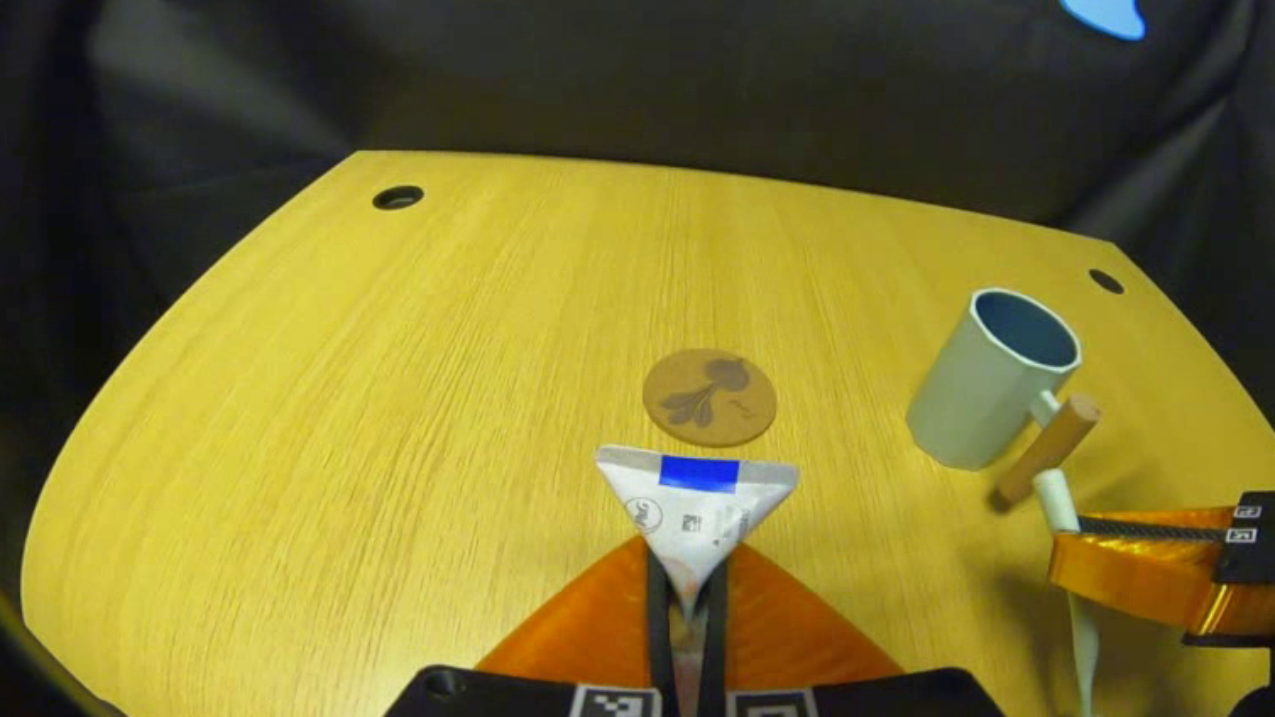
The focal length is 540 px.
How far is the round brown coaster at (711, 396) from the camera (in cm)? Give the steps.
Physical span ~ 8.4 cm
Edges: (643, 398), (777, 398)
Apparent span = 777 - 643 = 134 px
Depth = focal length * physical span / apparent span = 540 * 8.4 / 134 = 33.9 cm
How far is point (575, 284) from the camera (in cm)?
41.0
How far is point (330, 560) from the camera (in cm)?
19.3
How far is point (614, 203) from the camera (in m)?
0.533
